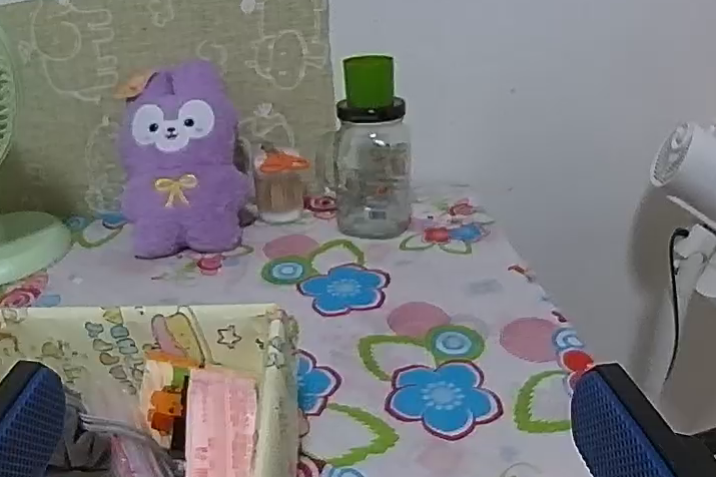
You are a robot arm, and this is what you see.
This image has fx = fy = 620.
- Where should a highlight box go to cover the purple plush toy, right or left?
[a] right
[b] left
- b
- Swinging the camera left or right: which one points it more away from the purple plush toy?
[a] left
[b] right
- b
